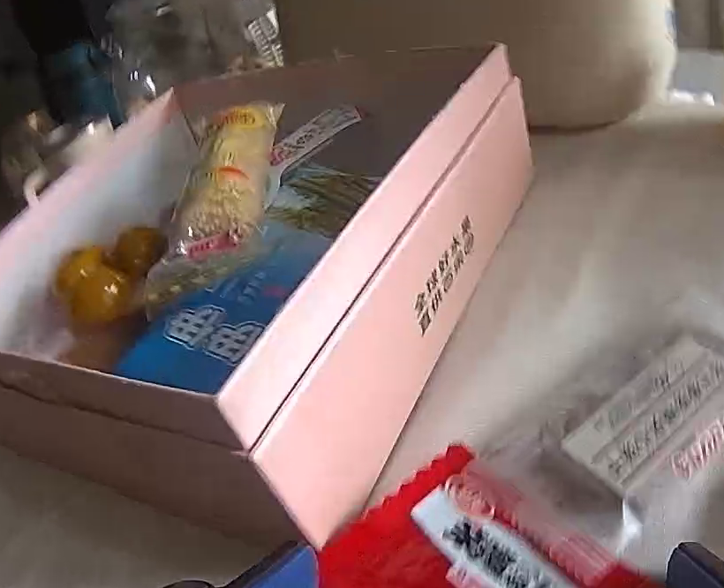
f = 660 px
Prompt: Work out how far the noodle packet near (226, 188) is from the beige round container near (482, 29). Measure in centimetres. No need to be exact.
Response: The segment joining the noodle packet near (226, 188) and the beige round container near (482, 29) has a length of 16 cm.

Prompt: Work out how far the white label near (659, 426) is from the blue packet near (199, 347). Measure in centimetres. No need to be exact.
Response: The segment joining the white label near (659, 426) and the blue packet near (199, 347) has a length of 14 cm.

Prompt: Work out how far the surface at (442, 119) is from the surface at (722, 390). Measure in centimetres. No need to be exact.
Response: The segment joining the surface at (442, 119) and the surface at (722, 390) has a length of 12 cm.

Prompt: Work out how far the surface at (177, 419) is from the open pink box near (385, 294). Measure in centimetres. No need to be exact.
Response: The segment joining the surface at (177, 419) and the open pink box near (385, 294) has a length of 7 cm.

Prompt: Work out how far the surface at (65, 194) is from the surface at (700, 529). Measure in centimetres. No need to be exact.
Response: The segment joining the surface at (65, 194) and the surface at (700, 529) has a length of 30 cm.

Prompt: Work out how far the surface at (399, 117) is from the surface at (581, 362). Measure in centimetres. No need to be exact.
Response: The segment joining the surface at (399, 117) and the surface at (581, 362) has a length of 14 cm.

